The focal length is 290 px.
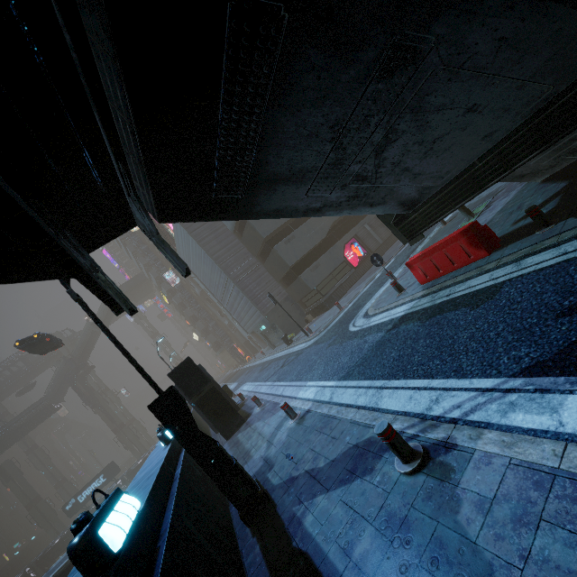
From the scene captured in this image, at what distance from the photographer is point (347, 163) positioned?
15.8ft

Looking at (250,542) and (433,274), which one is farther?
(433,274)

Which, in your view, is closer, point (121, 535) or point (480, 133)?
point (121, 535)

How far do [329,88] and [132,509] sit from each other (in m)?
5.40

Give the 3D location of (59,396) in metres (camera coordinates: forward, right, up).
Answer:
(51.19, -40.55, -19.12)

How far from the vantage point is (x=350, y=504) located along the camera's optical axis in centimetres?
406

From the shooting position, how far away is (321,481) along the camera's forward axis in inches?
197

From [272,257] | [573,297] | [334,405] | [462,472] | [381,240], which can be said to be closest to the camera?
[462,472]

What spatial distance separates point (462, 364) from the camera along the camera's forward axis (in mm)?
4738

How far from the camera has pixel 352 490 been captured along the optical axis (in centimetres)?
425

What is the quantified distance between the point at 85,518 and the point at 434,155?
6811mm

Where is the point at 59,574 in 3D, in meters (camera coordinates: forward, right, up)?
(18.61, -14.74, -18.46)

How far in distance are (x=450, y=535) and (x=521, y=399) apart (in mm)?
1707

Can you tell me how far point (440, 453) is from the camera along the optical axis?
11.9 ft

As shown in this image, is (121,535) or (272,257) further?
(272,257)

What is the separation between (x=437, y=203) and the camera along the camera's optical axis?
6633 millimetres

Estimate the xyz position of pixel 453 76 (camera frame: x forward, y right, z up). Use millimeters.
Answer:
(3586, 2056, 2639)

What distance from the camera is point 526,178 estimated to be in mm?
8883

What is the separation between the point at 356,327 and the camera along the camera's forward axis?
11.8 m

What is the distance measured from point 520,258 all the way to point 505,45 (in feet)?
14.5

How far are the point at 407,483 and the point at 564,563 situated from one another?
172 centimetres

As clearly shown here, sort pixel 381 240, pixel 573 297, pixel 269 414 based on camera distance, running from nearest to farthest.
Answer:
1. pixel 573 297
2. pixel 269 414
3. pixel 381 240

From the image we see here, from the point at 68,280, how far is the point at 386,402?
7056 millimetres
